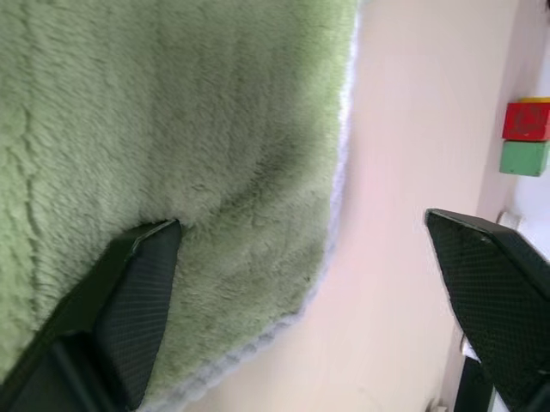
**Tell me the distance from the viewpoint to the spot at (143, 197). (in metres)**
0.082 m.

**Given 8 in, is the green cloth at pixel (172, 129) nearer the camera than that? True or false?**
True.

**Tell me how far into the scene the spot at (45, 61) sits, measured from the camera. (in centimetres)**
6.2 cm.

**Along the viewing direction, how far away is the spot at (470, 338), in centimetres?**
8.0 cm.

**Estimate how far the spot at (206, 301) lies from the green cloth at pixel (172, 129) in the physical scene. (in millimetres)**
54 mm.

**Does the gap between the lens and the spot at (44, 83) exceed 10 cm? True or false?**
False.

